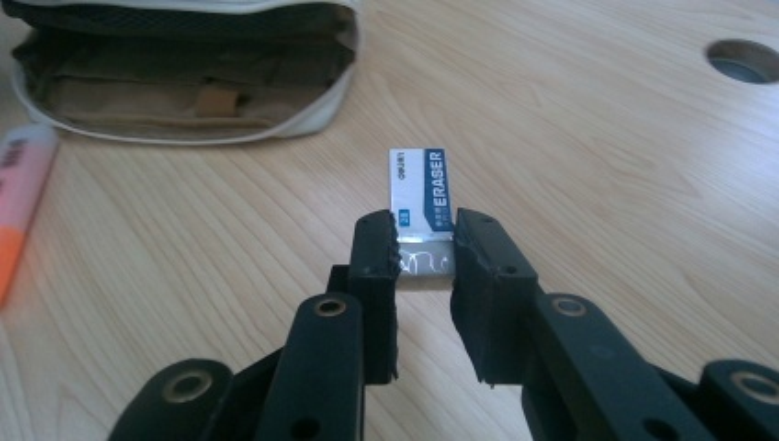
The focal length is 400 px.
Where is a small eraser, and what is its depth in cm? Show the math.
Pixel: (419, 203)
Edges: (394, 212), (451, 212)
Size in the image = 451 - 394 = 57 px
True size ≈ 1.4 cm
Distance from the camera = focal length × true size / size in the image = 400 × 1.4 / 57 = 9.8 cm
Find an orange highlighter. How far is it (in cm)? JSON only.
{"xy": [28, 147], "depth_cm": 22.8}
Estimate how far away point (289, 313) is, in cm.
18.1
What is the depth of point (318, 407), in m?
0.048
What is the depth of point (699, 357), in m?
0.163
